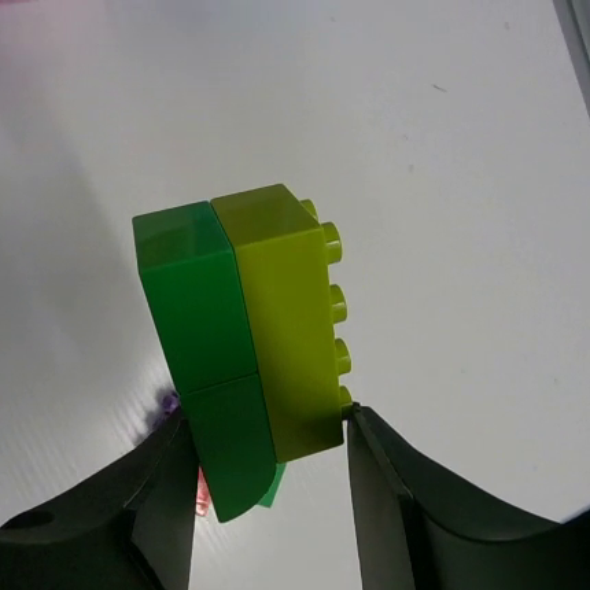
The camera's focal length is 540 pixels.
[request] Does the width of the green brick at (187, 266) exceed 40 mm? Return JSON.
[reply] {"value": false}
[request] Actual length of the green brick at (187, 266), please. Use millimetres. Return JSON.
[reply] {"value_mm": 41}
